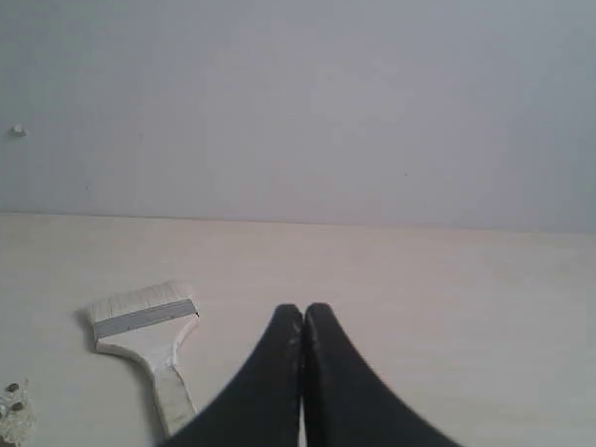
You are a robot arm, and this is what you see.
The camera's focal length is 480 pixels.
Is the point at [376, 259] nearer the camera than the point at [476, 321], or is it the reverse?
the point at [476, 321]
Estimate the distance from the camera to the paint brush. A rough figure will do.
approx. 0.48 m
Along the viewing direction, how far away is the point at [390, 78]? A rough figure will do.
approx. 0.60 m
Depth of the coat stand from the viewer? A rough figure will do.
I can't spot any coat stand.
